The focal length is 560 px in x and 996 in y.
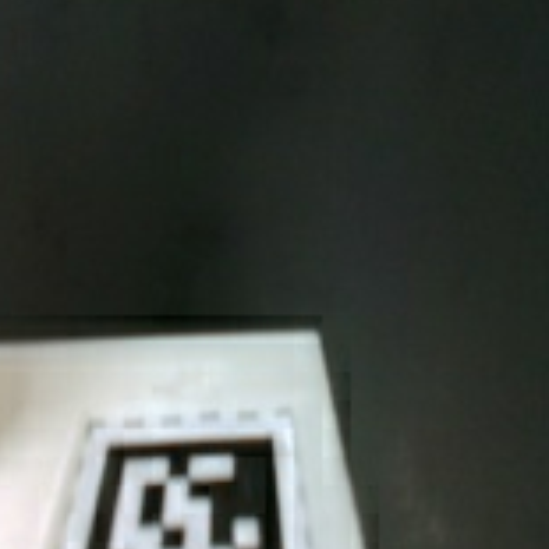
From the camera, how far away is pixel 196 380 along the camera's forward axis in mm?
105

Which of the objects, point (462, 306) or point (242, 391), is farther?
point (462, 306)

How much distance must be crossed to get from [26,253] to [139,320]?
0.027 m

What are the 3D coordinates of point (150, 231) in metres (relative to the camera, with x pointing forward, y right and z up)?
(0.130, -0.029, 0.006)

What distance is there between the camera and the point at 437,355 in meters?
0.140

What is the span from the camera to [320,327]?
13.7 cm

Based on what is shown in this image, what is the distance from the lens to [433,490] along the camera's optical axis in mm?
147

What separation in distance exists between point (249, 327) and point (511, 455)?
0.070 m

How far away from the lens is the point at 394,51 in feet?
0.416

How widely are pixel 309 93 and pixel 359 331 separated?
0.035 metres

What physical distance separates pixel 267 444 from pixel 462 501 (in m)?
0.077

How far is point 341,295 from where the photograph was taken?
0.445ft

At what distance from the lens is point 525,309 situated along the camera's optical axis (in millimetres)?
140

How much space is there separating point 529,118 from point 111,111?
94mm

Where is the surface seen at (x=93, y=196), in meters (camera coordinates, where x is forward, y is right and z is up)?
(0.127, -0.042, 0.010)

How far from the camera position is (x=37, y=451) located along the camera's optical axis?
8.9cm

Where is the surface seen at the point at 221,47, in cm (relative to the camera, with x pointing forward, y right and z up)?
(12.4, -1.2, 2.8)

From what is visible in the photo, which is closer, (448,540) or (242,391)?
(242,391)

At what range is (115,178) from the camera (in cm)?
12.7
